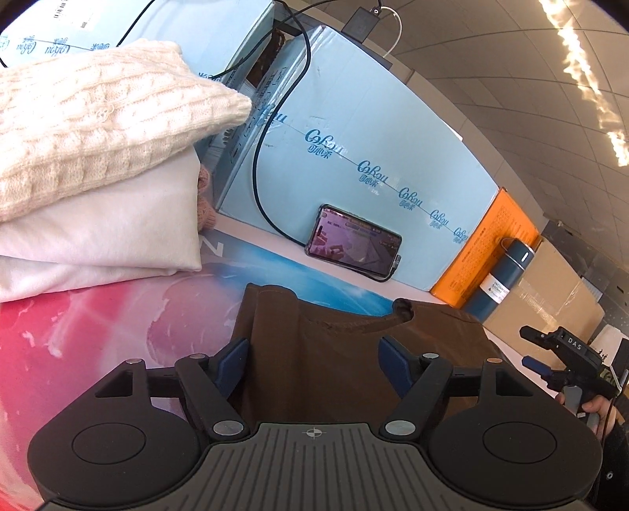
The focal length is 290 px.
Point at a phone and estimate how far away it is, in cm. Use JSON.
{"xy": [354, 244], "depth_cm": 43.1}
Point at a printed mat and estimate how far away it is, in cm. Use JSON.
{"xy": [98, 326], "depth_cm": 12.8}
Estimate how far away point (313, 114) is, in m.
0.32
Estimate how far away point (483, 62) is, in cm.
207.4
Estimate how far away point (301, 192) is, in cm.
37.5
